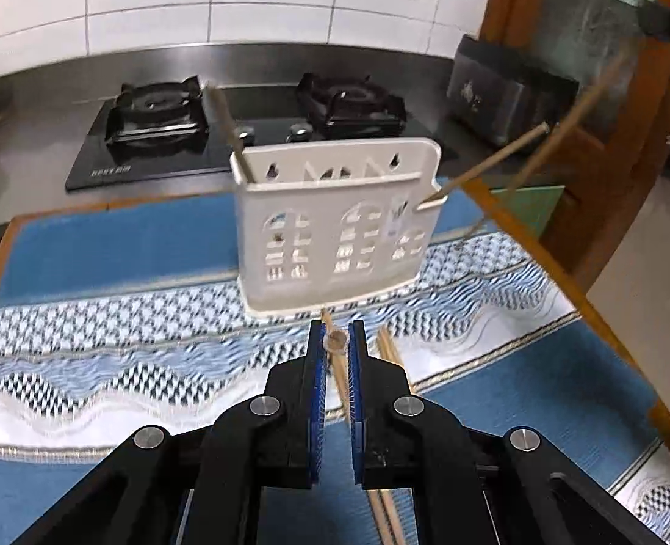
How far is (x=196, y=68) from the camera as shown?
0.80 m

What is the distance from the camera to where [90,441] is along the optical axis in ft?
0.75

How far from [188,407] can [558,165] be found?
3.160ft

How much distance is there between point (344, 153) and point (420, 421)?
28.6 centimetres

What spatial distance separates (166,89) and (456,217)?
0.64 metres

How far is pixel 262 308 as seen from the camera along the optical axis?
1.143 feet

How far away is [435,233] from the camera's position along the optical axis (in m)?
0.48

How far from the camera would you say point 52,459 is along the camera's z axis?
8.14 inches

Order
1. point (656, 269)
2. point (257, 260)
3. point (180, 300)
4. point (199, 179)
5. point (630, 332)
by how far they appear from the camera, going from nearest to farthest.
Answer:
1. point (257, 260)
2. point (180, 300)
3. point (199, 179)
4. point (630, 332)
5. point (656, 269)

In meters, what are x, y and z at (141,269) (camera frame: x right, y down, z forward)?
(-0.209, 0.001, 0.369)

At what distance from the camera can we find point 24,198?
450 millimetres

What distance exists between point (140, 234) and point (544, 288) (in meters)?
0.50

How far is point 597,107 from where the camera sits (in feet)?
2.44

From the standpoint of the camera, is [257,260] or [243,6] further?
[243,6]

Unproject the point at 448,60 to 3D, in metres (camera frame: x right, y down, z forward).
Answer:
(0.360, -0.661, 1.015)

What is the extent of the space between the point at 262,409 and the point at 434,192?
0.32m

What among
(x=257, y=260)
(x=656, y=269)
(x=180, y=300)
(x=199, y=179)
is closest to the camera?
(x=257, y=260)

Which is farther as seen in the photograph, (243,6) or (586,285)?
(586,285)

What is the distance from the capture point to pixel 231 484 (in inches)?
2.32

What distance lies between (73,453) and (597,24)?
50.32 inches

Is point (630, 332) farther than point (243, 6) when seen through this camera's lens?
Yes

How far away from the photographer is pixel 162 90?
26.57 inches

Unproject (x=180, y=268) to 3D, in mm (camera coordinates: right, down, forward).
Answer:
(-166, -2, 380)
